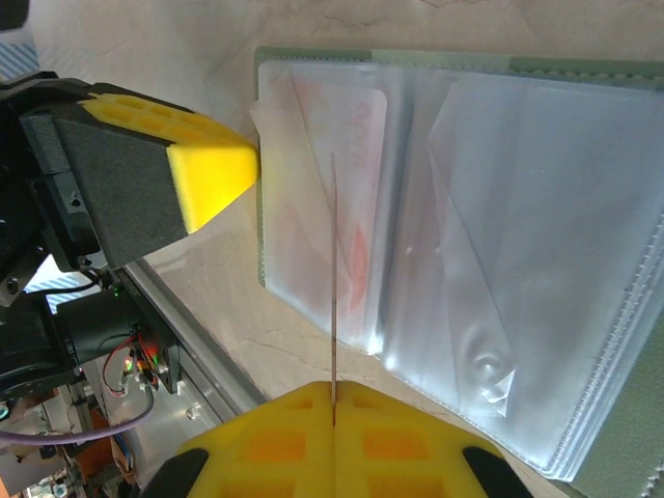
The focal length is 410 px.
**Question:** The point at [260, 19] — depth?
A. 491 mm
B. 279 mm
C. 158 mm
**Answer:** C

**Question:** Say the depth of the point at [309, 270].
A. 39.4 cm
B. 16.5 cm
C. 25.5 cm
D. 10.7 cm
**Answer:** B

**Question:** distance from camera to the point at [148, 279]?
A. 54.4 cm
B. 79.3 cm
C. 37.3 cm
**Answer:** C

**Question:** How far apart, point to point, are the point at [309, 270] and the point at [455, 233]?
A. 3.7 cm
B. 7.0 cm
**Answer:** B

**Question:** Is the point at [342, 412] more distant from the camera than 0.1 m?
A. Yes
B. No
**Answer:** B

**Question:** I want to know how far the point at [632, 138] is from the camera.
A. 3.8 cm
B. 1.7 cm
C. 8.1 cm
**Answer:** C

